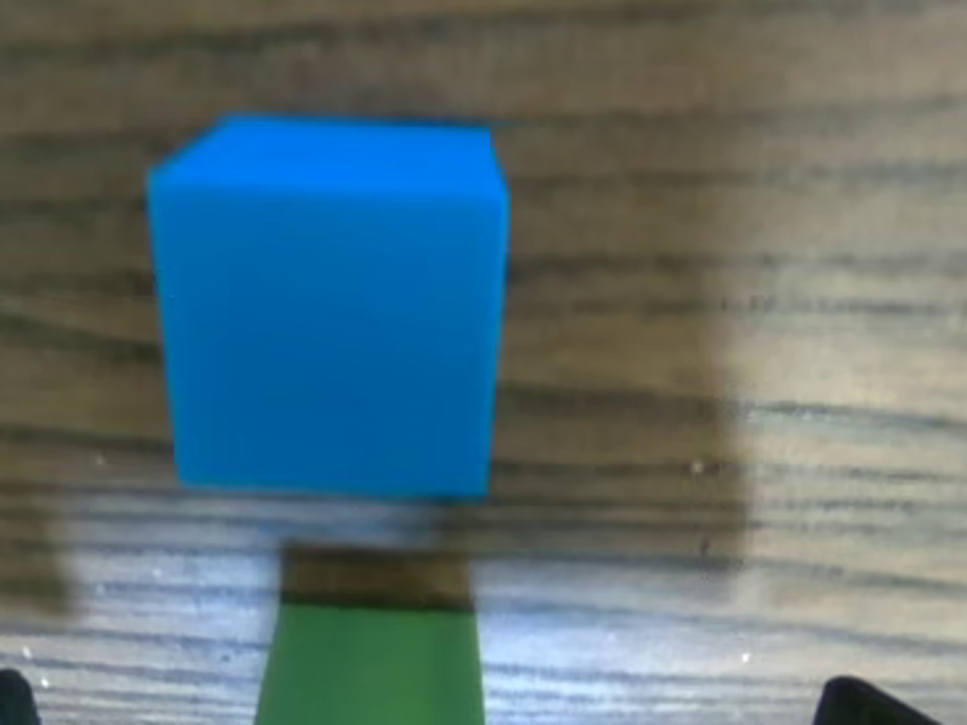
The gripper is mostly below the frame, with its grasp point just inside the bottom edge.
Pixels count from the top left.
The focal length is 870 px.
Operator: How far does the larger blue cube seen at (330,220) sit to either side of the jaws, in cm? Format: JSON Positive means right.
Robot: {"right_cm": -0.7}
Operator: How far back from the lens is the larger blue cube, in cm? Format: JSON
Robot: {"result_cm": 6.4}
